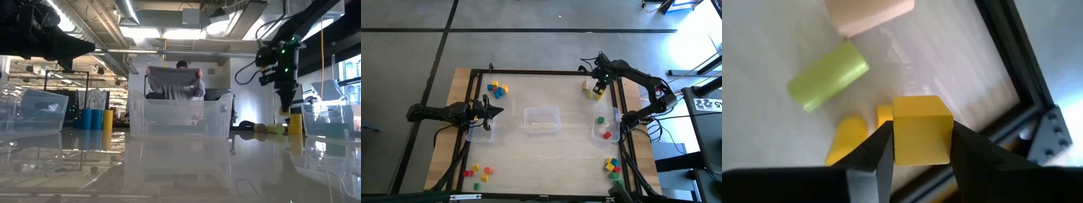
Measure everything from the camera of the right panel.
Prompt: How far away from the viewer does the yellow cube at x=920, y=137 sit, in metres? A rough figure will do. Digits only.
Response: 0.09

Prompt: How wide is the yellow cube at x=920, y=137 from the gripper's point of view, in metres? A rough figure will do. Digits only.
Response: 0.03

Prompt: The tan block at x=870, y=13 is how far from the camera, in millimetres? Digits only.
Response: 135

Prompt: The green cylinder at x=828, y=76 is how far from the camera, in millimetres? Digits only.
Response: 141

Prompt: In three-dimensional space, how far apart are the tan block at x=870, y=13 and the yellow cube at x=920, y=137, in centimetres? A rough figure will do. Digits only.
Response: 10

